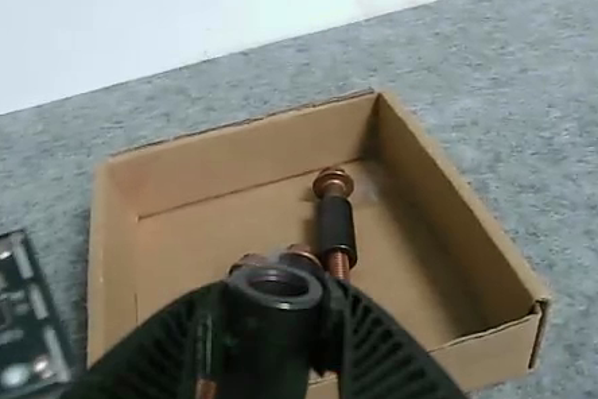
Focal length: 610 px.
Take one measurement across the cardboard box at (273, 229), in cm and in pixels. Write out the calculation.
Real size ≈ 17.1 cm
Edge pixels: (91, 217), (514, 247)
Apparent size = √((514 − 91)² + (247 − 217)²) = 424 px
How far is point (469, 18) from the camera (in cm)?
45.5
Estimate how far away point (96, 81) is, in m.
0.440
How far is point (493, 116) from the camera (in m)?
0.349
